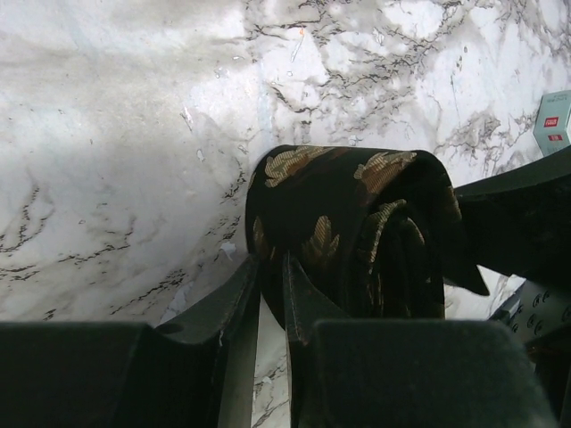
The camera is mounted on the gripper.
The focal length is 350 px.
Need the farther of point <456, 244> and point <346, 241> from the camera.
point <456, 244>
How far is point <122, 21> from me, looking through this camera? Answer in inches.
4.9 inches
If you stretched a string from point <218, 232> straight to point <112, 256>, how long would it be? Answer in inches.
1.8 inches
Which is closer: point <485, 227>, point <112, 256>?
point <112, 256>
